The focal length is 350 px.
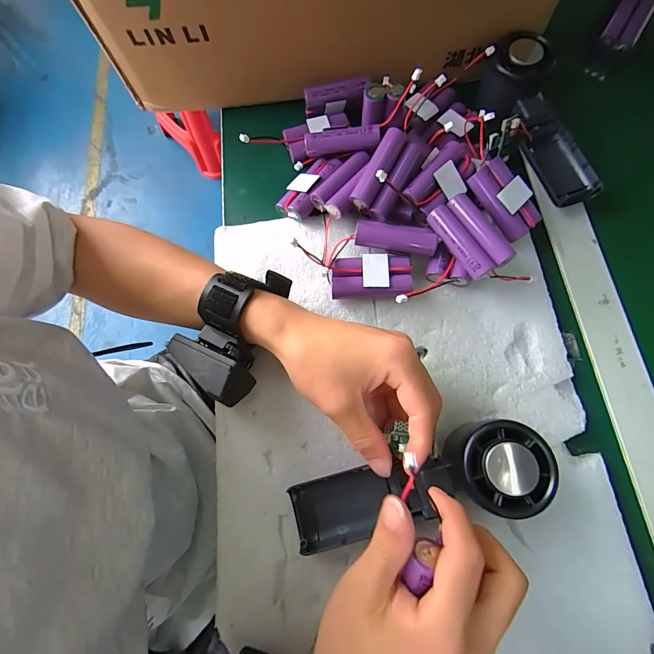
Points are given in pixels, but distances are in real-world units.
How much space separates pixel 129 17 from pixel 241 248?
0.201 m

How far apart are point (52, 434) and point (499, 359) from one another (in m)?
0.327

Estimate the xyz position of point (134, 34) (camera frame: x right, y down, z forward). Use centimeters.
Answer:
(-16.3, -24.8, 30.0)

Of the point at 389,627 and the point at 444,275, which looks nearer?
the point at 389,627

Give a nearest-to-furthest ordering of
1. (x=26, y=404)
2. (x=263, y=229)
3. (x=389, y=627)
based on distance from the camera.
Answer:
(x=389, y=627) → (x=26, y=404) → (x=263, y=229)

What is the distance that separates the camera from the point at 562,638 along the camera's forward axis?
0.742 feet

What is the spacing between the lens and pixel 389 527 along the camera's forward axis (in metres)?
0.179

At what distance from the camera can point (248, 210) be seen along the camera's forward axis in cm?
33.7

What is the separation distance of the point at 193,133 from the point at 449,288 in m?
1.099

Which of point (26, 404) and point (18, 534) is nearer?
point (18, 534)

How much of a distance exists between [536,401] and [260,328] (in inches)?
8.46

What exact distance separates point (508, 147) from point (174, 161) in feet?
4.299

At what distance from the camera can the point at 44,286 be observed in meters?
0.265

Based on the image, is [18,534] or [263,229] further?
[263,229]

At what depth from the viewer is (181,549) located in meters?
0.354

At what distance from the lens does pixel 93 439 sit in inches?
10.32

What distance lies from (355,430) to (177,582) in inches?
11.66

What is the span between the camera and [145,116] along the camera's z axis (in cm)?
123.2

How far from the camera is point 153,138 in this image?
4.194 ft

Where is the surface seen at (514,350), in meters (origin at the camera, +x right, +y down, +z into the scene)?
(0.151, 0.019, 0.284)

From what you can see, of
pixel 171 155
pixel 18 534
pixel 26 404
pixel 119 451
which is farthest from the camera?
pixel 171 155

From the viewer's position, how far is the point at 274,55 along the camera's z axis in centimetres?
41.1

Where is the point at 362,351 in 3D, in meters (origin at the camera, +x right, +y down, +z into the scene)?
(0.021, 0.015, 0.212)
